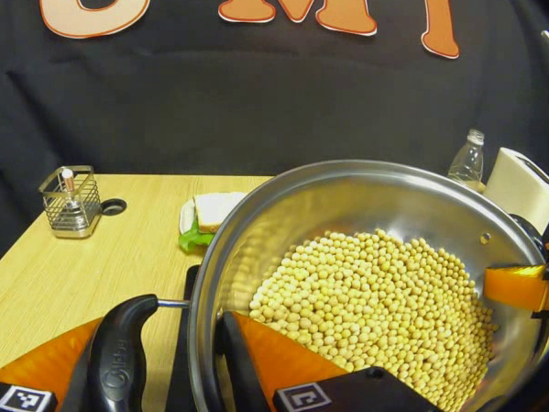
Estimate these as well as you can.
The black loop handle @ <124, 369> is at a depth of 79 millimetres.
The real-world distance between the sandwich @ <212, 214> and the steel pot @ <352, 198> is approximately 283 millimetres.
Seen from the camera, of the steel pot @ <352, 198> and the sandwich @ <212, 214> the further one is the sandwich.
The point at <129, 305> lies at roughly 114 millimetres from the camera.
